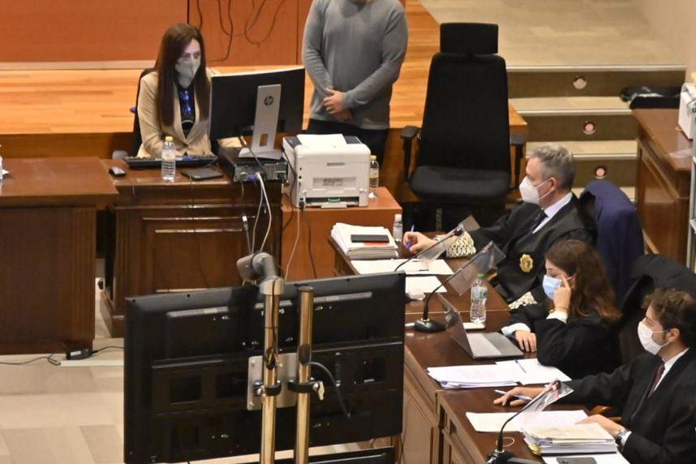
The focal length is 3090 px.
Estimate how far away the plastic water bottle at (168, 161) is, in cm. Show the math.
Edges: (168, 135), (168, 181)
Physical size ≈ 23.6 cm
Size in the image = 181 − 135 = 46 px
Distance from the camera = focal length × physical size / size in the image = 3090 × 23.6 / 46 = 1585.3 cm
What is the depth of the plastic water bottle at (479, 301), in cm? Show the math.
Edges: (480, 276), (476, 324)
Physical size ≈ 19.3 cm
Size in the image = √((480 − 476)² + (324 − 276)²) = 48 px
Distance from the camera = focal length × physical size / size in the image = 3090 × 19.3 / 48 = 1242.4 cm
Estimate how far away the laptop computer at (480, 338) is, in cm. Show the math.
Edges: (439, 300), (523, 354)
Physical size ≈ 37.7 cm
Size in the image = √((523 − 439)² + (354 − 300)²) = 100 px
Distance from the camera = focal length × physical size / size in the image = 3090 × 37.7 / 100 = 1164.9 cm
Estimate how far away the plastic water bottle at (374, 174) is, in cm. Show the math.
Edges: (372, 156), (371, 191)
Physical size ≈ 19.2 cm
Size in the image = √((372 − 371)² + (191 − 156)²) = 35 px
Distance from the camera = focal length × physical size / size in the image = 3090 × 19.2 / 35 = 1695.1 cm
